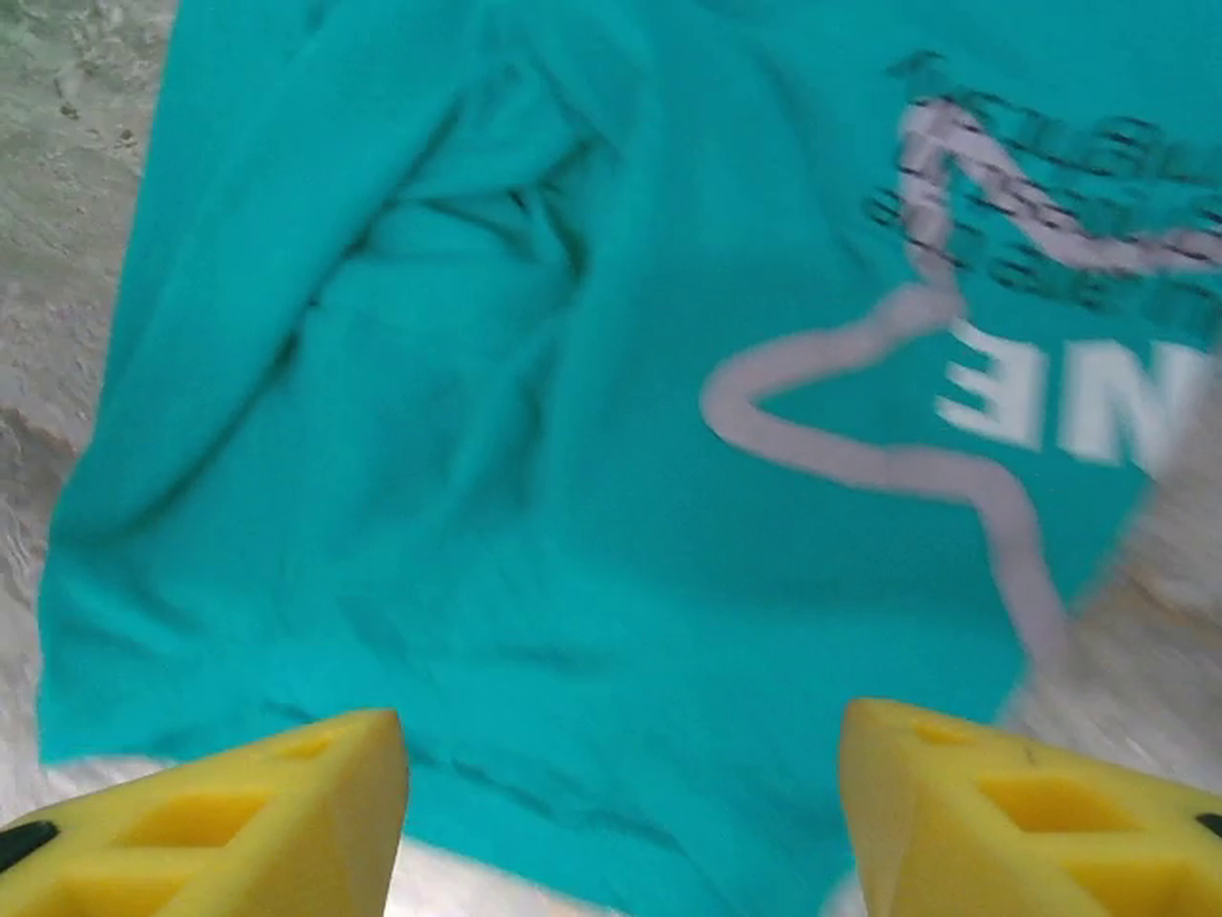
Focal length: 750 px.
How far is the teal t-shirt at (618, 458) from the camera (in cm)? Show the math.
Actual size ~ 32.7 cm
Edge pixels: (81, 458), (1179, 458)
Size in the image = 1179 - 81 = 1098 px
Distance = focal length * actual size / size in the image = 750 * 32.7 / 1098 = 22.3 cm
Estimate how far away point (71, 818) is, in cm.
6.6
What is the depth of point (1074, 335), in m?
0.200
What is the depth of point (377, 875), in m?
0.086
